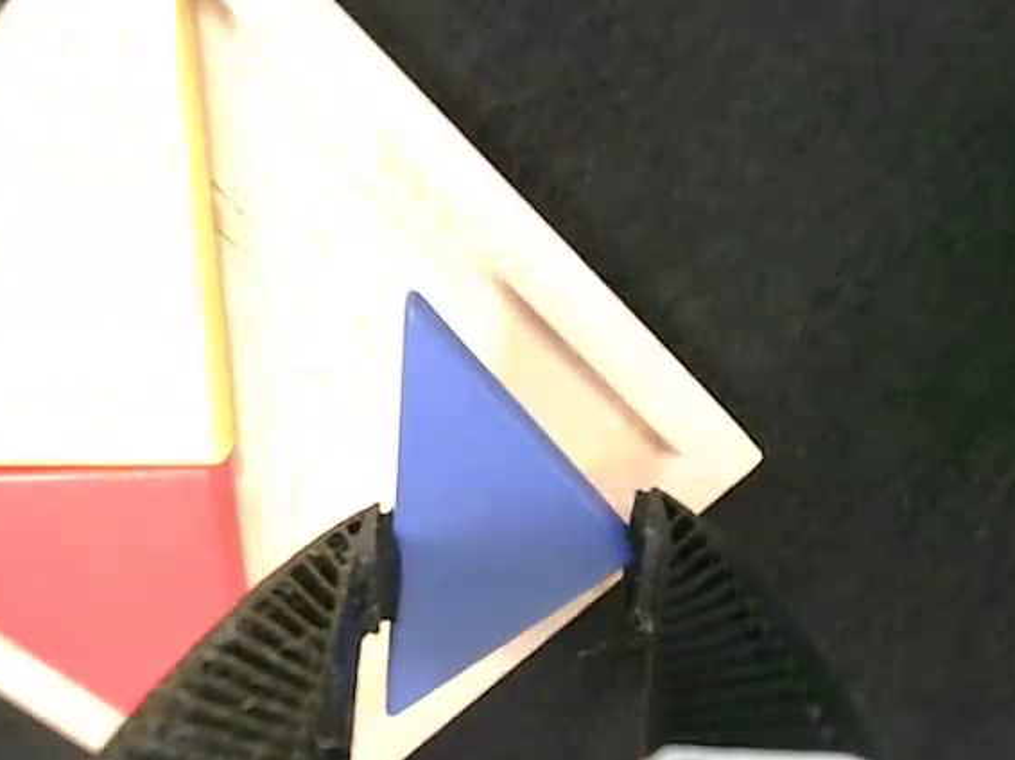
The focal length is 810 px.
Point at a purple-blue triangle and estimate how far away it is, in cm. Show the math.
Pixel: (504, 533)
Endpoints: (397, 503), (612, 512)
Apparent span = √((612 − 397)² + (512 − 503)²) = 215 px
True span ≈ 3.3 cm
Distance = focal length × true span ÷ apparent span = 810 × 3.3 ÷ 215 = 12.4 cm
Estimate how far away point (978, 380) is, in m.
0.143
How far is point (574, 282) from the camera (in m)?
0.123
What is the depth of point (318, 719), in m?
0.087
